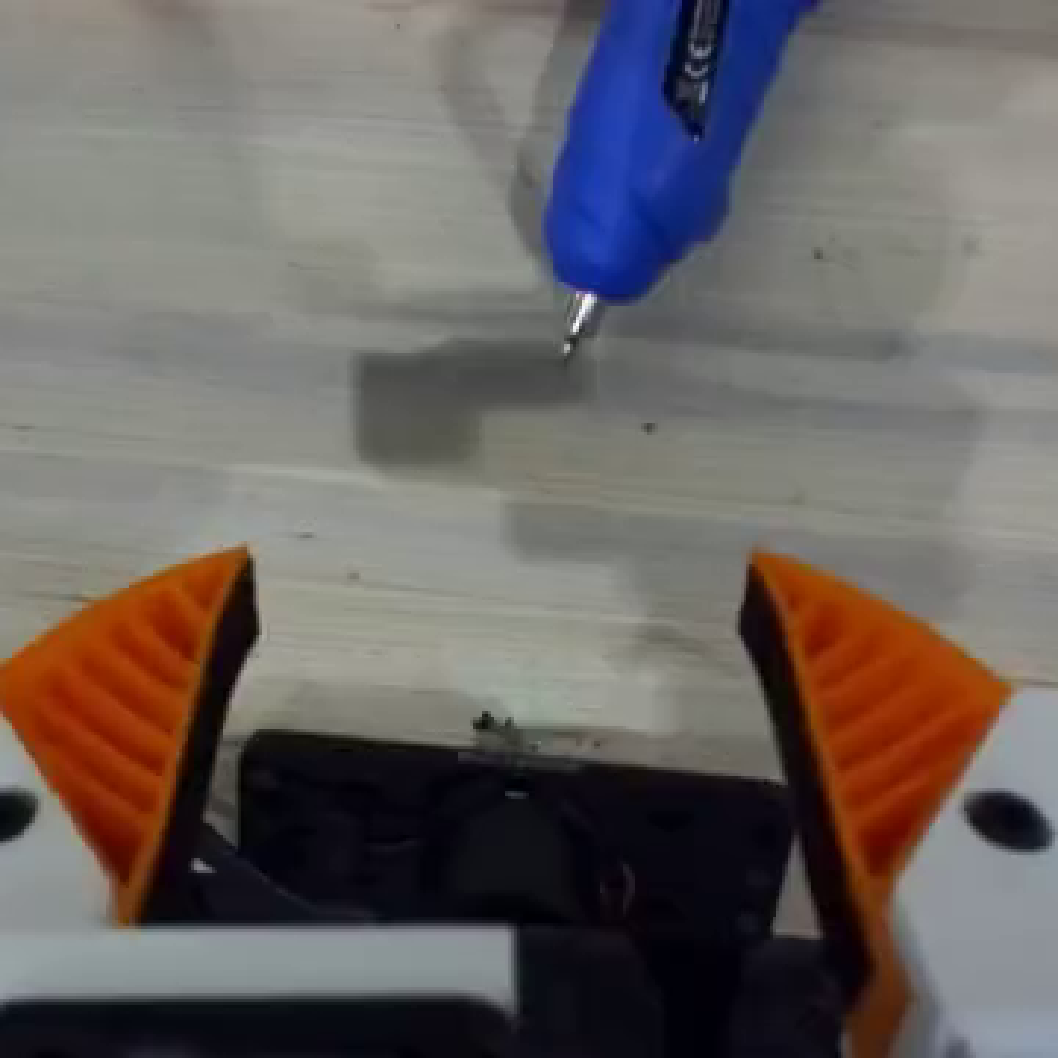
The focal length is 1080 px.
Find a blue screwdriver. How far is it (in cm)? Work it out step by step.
Position in the image: (683, 60)
Endpoints: (567, 128), (727, 195)
Span in the image = √((727 - 567)² + (195 - 128)²) = 173 px
True span ≈ 4.5 cm
Distance from the camera = focal length × true span / span in the image = 1080 × 4.5 / 173 = 28.1 cm
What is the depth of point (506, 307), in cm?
33.3
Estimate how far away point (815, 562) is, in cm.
36.0
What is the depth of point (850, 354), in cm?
33.3
